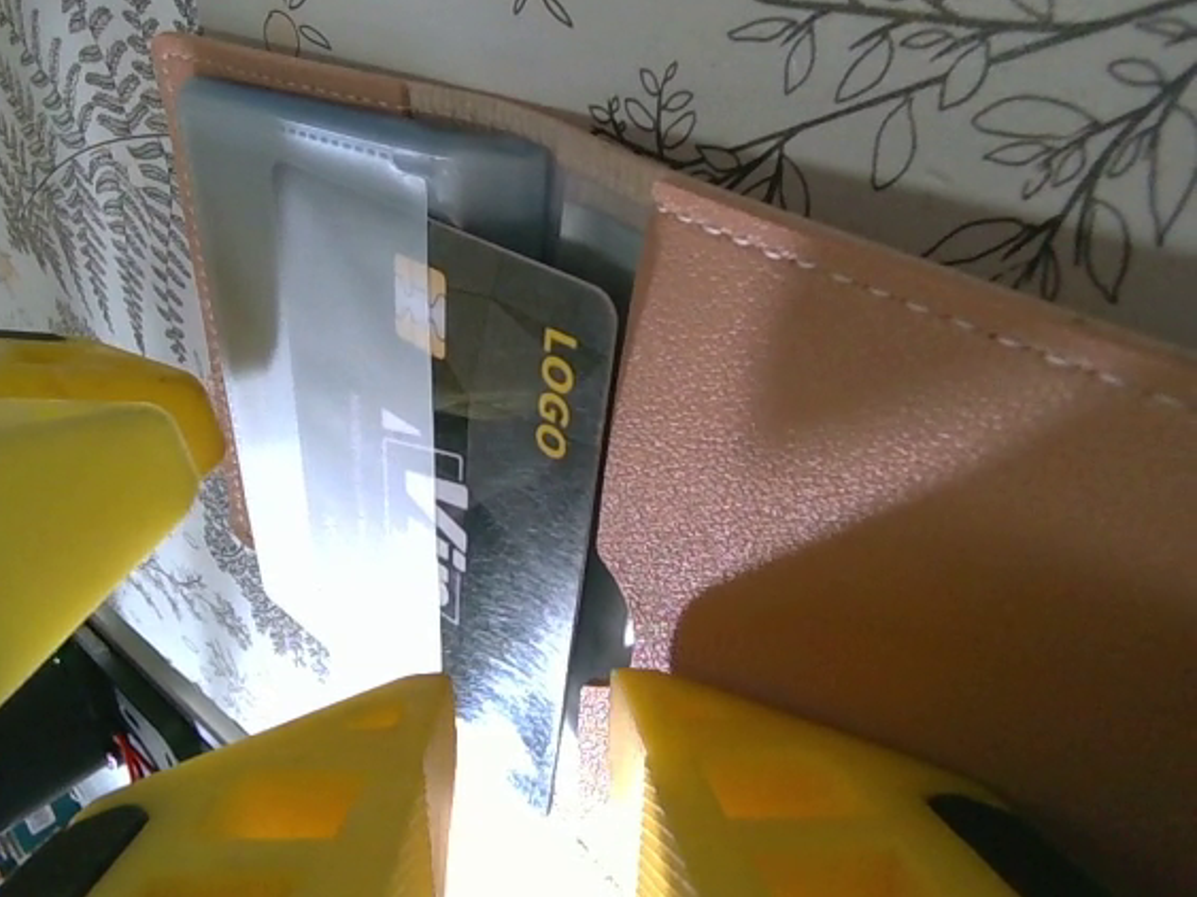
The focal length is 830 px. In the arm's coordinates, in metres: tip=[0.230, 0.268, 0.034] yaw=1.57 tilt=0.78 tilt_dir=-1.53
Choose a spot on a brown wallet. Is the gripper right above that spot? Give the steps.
Brown wallet: pixel (902, 489)
Going straight down, the gripper lands at: (604, 651)
Gap right in the picture ~ 0.029 m
Gap up in the picture ~ 0.037 m
Picture right, in the arm's axes = (cos(yaw), sin(yaw)) = (cos(1.57), sin(1.57)) = (0.001, 1.000)
Picture up, in the arm's axes = (-sin(yaw), cos(yaw)) = (-1.000, 0.001)
Move = gap right * picture right + gap up * picture up = 0.029 * (0.001, 1.000) + 0.037 * (-1.000, 0.001) = (-0.037, 0.029) m
Target = tip + move = (0.230, 0.268) + (-0.037, 0.029) = (0.193, 0.297) m
Length of the move = sqrt((-0.037)**2 + 0.029**2) = 0.047 m
Lined up (within 0.02 m)? 0.047 >= 0.02, so no
